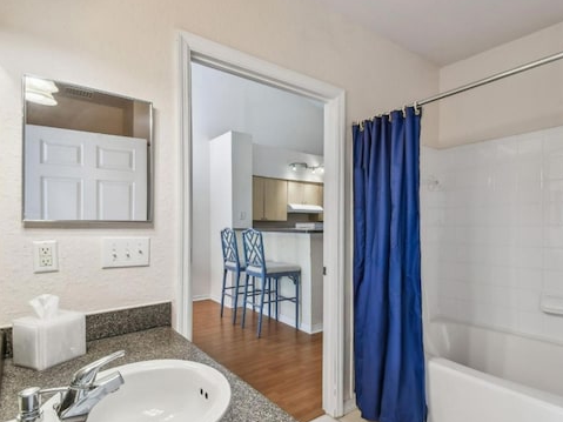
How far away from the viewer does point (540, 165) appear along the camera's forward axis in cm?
196

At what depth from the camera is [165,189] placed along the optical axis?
1417 mm

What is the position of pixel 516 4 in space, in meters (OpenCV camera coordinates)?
(1.33, -1.17, 1.81)

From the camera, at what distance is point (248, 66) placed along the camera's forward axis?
66.3 inches

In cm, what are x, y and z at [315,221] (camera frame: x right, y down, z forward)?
(67, 21, 623)

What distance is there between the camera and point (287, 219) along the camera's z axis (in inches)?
224

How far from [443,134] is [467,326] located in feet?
4.85

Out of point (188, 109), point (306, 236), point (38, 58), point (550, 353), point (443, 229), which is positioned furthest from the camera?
point (306, 236)

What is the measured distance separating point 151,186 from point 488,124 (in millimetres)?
2261

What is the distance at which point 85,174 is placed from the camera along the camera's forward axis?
1275mm

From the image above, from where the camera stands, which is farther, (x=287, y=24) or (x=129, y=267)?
(x=287, y=24)

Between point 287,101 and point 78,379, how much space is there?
19.4 ft

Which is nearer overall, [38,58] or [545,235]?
[38,58]

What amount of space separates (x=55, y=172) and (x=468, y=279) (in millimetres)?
2474

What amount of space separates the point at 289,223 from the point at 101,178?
4.65 metres

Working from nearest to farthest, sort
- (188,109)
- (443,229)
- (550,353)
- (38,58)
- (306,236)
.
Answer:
(38,58)
(188,109)
(550,353)
(443,229)
(306,236)

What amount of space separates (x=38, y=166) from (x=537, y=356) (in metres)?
2.64

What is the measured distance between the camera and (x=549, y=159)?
6.31 feet

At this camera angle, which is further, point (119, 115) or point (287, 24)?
point (287, 24)

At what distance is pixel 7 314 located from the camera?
1132mm

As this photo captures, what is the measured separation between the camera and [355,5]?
6.39ft

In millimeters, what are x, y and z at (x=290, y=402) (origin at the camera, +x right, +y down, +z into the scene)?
(69, 1264, 2145)

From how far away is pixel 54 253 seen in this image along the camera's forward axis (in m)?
1.21
